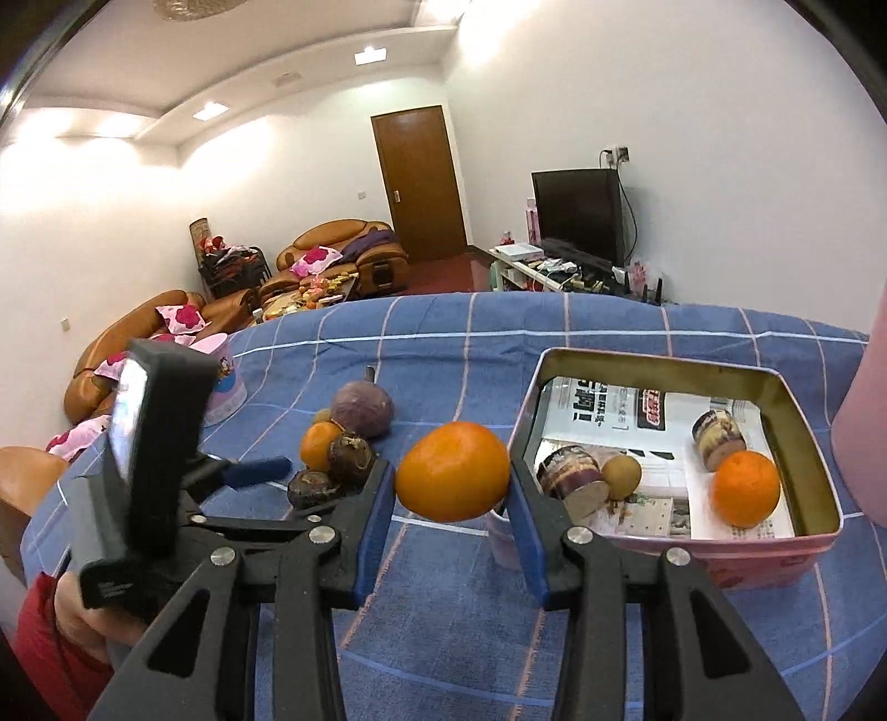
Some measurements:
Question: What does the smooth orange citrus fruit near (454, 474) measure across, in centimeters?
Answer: 3.9 centimeters.

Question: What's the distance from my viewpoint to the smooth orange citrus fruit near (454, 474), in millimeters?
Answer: 105 millimeters.

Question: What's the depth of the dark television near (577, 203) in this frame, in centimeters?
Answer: 144.5 centimeters.

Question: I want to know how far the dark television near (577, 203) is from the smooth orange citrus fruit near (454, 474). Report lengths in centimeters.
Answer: 174.6 centimeters.

